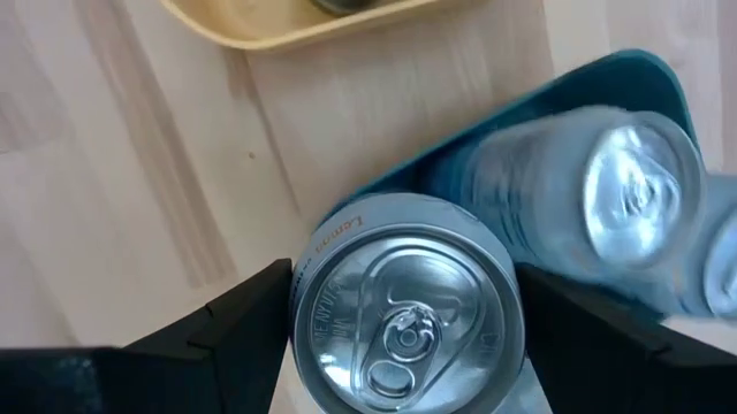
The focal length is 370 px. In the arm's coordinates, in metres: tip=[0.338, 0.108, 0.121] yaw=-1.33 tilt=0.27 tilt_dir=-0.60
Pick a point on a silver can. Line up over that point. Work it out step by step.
Silver can: pixel (408, 327)
Spot straight below the gripper: (403, 273)
Offset right in the picture ≈ -0.006 m
Offset up in the picture ≈ -0.006 m
Picture right, in the arm's axes = (cos(yaw), sin(yaw)) = (cos(-1.33), sin(-1.33)) = (0.238, -0.971)
Picture up, in the arm's axes = (-sin(yaw), cos(yaw)) = (0.971, 0.238)
Move = offset right · picture right + offset up · picture up = -0.006 · (0.238, -0.971) + (-0.006) · (0.971, 0.238) = (-0.007, 0.004) m
Target = tip + move = (0.338, 0.108) + (-0.007, 0.004) = (0.331, 0.112) m
Length of the move = √((-0.007)² + 0.004²) = 0.008 m
Already lined up (within 0.02 m)? 0.008 < 0.02, so yes
